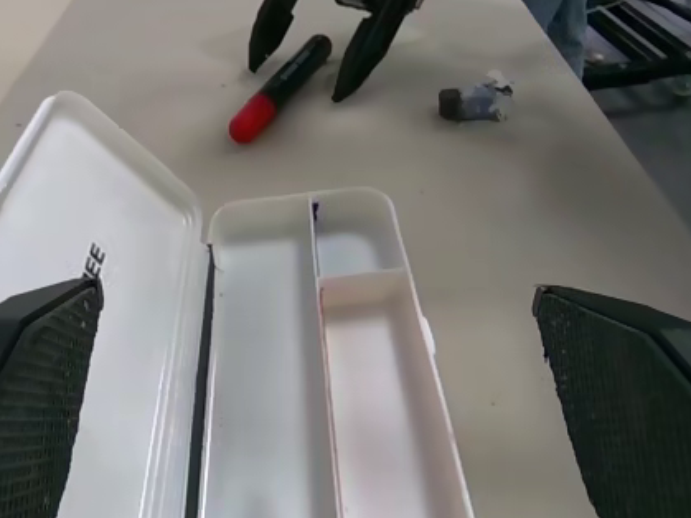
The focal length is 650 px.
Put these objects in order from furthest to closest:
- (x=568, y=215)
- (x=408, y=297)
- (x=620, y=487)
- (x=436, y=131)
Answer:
(x=436, y=131) → (x=568, y=215) → (x=408, y=297) → (x=620, y=487)

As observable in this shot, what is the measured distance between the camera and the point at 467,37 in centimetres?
45.6

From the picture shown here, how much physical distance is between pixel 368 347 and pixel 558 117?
0.20 m

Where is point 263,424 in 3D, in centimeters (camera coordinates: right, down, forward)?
(-2.9, 5.8, 22.3)

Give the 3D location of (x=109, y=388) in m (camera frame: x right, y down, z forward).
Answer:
(-0.074, 0.041, 0.198)

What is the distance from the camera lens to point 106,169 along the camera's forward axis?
26.3 centimetres

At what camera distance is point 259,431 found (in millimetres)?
221

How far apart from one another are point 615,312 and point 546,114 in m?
0.32

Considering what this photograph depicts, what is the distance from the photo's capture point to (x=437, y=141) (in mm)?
364

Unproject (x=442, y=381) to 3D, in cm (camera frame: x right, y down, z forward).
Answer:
(3.4, 4.5, 24.1)

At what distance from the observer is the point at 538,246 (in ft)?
0.97

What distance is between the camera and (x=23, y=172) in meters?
0.22

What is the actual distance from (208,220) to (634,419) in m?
0.26

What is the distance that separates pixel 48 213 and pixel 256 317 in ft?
0.29

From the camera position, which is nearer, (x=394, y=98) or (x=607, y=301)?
(x=607, y=301)

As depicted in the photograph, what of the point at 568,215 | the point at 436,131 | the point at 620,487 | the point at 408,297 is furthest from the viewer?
the point at 436,131

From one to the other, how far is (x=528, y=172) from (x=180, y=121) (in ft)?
0.67

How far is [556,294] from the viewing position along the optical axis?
104 mm

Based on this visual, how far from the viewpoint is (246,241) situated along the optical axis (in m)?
0.30

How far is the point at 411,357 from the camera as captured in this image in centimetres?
23.9

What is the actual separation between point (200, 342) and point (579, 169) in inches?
8.38

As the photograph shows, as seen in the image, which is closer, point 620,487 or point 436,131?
point 620,487

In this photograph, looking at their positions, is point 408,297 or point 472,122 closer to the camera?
point 408,297
